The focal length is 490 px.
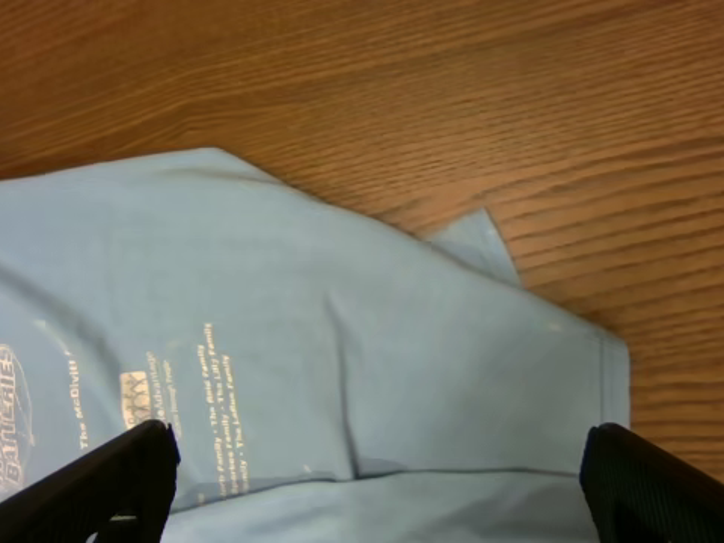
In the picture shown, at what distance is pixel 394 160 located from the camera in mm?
304

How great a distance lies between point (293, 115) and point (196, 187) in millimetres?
84

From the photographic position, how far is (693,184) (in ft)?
0.842

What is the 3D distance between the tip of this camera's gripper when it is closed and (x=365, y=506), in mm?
230

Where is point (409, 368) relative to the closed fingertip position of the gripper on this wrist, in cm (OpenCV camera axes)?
(2.6, 2.4, 20.0)

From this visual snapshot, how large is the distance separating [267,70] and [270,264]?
132 millimetres

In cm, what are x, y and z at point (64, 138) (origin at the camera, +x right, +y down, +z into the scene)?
(-22.5, -10.1, 37.5)

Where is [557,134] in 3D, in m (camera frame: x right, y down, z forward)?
(0.113, -0.079, 0.277)

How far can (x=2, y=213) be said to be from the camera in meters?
0.388

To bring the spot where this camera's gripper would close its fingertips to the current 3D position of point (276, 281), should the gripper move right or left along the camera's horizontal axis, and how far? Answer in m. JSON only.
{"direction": "left", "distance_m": 0.058}

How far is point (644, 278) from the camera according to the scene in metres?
0.261

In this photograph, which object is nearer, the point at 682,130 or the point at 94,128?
the point at 682,130

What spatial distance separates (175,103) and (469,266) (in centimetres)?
23.6

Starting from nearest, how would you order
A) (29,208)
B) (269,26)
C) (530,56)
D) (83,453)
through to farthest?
(530,56)
(269,26)
(83,453)
(29,208)

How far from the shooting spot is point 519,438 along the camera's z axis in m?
0.275

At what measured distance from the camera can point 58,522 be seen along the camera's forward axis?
63 mm

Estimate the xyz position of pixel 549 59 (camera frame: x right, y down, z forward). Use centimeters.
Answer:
(11.0, -12.4, 28.0)

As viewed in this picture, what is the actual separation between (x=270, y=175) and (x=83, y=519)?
0.277 meters

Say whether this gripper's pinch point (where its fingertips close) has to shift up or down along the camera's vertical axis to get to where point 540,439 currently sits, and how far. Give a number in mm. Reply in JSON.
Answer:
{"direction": "down", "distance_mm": 61}

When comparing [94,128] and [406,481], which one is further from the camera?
[94,128]

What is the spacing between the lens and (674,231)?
0.258 meters

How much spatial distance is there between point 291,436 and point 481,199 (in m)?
0.189

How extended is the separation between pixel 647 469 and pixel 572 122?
24.6 cm

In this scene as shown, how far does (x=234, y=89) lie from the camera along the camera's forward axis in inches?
13.26

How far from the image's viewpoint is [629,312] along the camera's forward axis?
0.861 ft

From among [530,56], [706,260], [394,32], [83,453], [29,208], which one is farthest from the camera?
[29,208]

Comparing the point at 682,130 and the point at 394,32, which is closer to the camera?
the point at 682,130
